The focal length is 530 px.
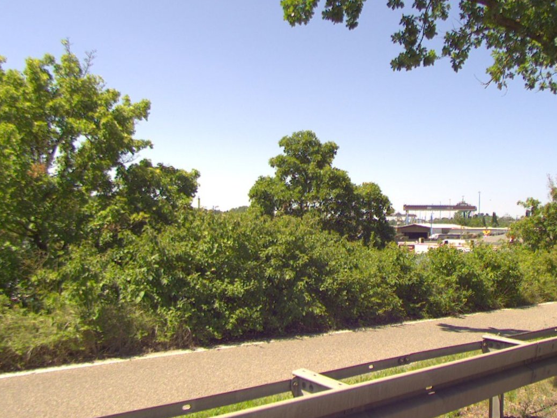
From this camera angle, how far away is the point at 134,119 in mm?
9421

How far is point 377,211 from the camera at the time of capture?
17.7 m

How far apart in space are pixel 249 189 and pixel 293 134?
91.4 inches

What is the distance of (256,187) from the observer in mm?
15569

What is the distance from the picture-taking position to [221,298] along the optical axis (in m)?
7.80

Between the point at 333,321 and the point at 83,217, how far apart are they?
3.92 m

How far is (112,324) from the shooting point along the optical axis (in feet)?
19.6

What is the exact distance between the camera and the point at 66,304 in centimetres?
648

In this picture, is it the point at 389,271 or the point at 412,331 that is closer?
the point at 412,331

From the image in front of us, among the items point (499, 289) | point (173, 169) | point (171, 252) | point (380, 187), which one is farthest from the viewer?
point (380, 187)

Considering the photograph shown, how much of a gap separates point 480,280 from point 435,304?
2.29 m

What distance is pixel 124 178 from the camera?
9.66 meters

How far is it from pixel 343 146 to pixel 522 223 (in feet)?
35.1

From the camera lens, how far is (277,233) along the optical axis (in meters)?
8.21

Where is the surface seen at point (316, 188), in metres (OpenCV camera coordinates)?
(1.14, -0.56, 15.75)

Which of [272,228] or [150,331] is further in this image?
[272,228]

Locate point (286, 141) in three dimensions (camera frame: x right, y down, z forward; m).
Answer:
(0.27, -2.06, 17.02)

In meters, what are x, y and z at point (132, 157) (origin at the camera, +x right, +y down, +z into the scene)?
(-2.28, -0.76, 8.51)

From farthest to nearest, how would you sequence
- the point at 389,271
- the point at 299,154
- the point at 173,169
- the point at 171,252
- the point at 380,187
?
1. the point at 380,187
2. the point at 299,154
3. the point at 173,169
4. the point at 389,271
5. the point at 171,252

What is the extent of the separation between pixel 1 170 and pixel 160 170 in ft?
7.81

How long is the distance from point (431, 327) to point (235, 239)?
135 inches

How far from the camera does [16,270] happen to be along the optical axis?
23.3 ft

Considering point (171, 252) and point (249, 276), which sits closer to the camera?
point (171, 252)
